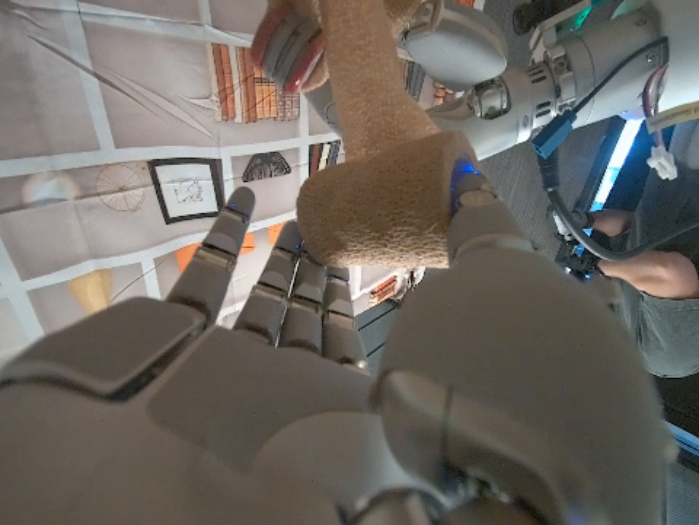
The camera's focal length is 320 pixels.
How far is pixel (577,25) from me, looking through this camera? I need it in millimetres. The camera is 233 mm from pixel (577,25).
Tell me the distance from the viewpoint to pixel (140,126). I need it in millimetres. It's 463 mm away.
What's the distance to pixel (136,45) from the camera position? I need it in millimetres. Its depth is about 428 mm.
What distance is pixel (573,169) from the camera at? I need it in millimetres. 1661 mm or so.
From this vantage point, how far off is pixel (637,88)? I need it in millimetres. Roughly 225 mm from the viewpoint.
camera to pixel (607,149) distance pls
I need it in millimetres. The camera is 1549 mm from pixel (607,149).
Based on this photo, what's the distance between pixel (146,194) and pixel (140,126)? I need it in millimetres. Looks like 92 mm.
